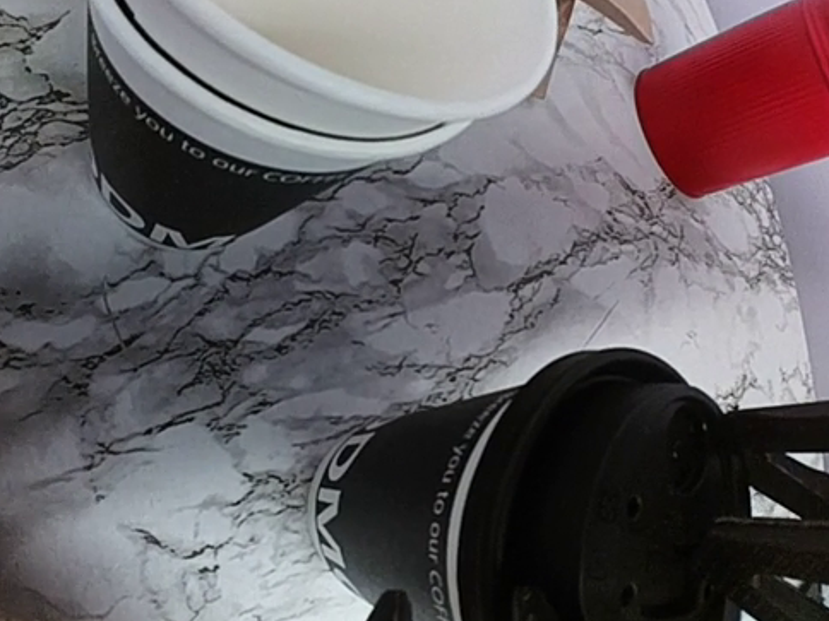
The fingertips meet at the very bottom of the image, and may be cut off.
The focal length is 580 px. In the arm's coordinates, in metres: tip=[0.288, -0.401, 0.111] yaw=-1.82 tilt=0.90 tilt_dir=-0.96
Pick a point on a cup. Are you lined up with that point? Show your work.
Cup: pixel (756, 103)
Spot straight below the gripper: (461, 612)
Error right in the image: about 0.255 m
Error up in the image: about 0.221 m
Image right, in the arm's axes = (cos(yaw), sin(yaw)) = (cos(-1.82), sin(-1.82)) = (-0.247, -0.969)
Image up, in the arm's axes = (-sin(yaw), cos(yaw)) = (0.969, -0.247)
Move = error right * image right + error up * image up = 0.255 * (-0.247, -0.969) + 0.221 * (0.969, -0.247) = (0.151, -0.302) m
Goal = tip + move = (0.288, -0.401) + (0.151, -0.302) = (0.439, -0.703) m
Length of the move = sqrt(0.151^2 + (-0.302)^2) = 0.338 m
Lined up (within 0.02 m)? 0.338 >= 0.02, so no
